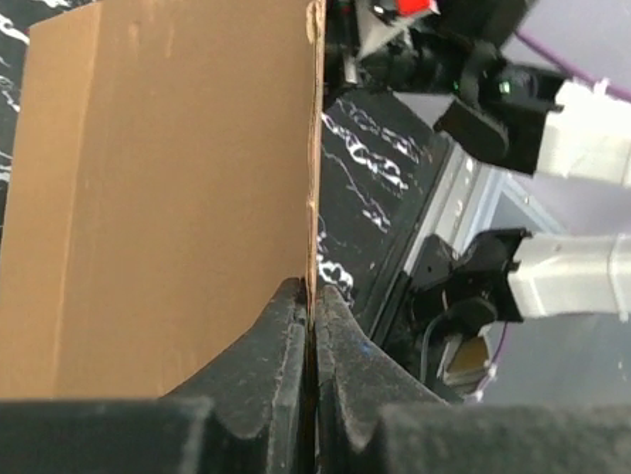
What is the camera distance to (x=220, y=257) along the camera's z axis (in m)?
0.170

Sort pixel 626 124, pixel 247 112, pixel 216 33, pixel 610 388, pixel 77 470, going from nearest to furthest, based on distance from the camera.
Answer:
pixel 77 470
pixel 247 112
pixel 216 33
pixel 626 124
pixel 610 388

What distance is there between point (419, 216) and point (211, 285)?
0.574m

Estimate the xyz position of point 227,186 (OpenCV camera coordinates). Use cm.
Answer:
(-2.5, -1.4, 17.4)

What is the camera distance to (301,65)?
0.156 m

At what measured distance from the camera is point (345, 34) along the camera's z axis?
0.389 meters

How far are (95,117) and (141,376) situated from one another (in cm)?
12.4

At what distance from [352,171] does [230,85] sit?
51.0 centimetres

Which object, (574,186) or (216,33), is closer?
(216,33)

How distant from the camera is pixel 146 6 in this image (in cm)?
24.0

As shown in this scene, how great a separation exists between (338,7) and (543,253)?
0.922ft

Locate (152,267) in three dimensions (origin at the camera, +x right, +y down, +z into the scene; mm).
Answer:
(-53, 10, 199)

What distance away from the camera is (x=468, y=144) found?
458 millimetres

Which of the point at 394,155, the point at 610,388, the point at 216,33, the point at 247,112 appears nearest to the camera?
the point at 247,112

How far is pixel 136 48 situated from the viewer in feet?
0.787

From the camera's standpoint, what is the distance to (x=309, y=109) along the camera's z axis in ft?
0.491

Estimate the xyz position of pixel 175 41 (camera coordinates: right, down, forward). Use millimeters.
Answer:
(-50, -69, 216)

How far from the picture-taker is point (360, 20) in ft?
1.258

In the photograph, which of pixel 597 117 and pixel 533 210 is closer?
pixel 597 117

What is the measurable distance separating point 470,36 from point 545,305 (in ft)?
0.787

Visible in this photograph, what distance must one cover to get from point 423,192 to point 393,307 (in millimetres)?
165

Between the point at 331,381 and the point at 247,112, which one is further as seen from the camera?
the point at 247,112

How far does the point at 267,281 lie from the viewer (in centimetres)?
15.2
